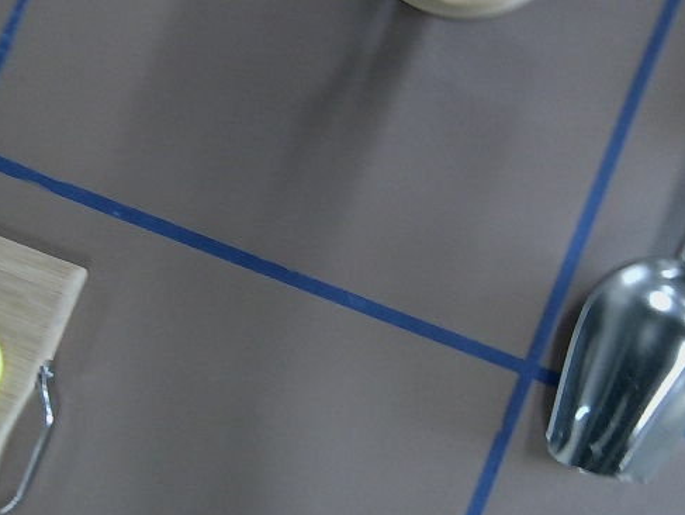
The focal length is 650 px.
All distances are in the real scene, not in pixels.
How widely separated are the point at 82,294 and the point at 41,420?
8.2 cm

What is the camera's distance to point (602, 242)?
42.5 centimetres

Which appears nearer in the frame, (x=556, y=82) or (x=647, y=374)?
(x=647, y=374)

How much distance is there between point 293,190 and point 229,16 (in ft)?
0.401

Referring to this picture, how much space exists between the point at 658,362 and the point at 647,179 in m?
0.119

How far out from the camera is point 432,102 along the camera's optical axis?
0.427 meters

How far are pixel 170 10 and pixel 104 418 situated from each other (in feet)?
0.873

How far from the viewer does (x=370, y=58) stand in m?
0.427

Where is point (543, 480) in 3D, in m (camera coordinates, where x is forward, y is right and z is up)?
(0.417, 0.128, -0.142)

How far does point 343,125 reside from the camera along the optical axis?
1.391 feet

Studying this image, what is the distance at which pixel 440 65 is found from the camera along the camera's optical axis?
1.407ft

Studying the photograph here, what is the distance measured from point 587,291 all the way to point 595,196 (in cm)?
6.3

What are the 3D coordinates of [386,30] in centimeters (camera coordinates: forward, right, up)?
(42.9, 2.9, 15.0)

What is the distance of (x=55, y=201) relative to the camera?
0.413 m

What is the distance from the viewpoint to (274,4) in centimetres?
42.6

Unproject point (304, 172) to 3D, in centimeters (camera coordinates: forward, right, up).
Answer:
(42.1, -2.5, 5.5)

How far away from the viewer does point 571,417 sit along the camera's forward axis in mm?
405

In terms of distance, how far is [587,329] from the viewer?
401mm

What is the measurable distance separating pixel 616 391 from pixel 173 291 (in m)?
0.282

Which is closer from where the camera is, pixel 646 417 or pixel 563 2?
pixel 646 417
